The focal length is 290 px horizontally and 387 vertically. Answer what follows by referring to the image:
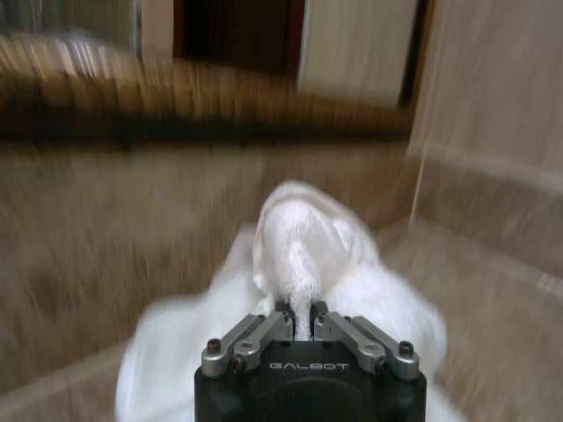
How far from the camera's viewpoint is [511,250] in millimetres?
487

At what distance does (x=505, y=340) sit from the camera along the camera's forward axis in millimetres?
330

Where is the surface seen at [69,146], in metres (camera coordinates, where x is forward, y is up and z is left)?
(0.191, 0.034, 0.143)

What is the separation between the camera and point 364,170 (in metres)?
0.440

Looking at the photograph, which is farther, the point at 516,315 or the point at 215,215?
the point at 516,315

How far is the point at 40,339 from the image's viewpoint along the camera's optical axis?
0.666 ft

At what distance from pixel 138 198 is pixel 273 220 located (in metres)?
0.108

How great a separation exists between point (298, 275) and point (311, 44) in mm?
671

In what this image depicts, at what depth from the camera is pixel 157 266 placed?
0.818 ft

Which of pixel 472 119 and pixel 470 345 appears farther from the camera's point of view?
pixel 472 119

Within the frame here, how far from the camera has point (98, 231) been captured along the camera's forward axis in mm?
213

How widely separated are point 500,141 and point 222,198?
19.79 inches

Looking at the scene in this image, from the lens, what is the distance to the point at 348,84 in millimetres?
692

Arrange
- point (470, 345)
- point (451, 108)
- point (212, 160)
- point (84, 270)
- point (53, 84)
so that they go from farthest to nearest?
point (451, 108) → point (470, 345) → point (212, 160) → point (84, 270) → point (53, 84)

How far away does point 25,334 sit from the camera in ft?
0.644

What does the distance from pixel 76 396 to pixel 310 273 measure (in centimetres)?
18.3

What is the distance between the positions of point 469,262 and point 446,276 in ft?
0.283

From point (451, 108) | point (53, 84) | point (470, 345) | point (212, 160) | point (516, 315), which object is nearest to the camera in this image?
point (53, 84)

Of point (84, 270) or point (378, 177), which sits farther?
point (378, 177)

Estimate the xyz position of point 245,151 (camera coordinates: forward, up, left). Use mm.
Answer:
(287, 48, 38)

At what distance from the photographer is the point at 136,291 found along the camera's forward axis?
241 mm

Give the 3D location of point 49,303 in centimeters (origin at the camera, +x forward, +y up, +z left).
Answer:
(20.2, -4.7, 16.6)

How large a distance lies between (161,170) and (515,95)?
0.567 m
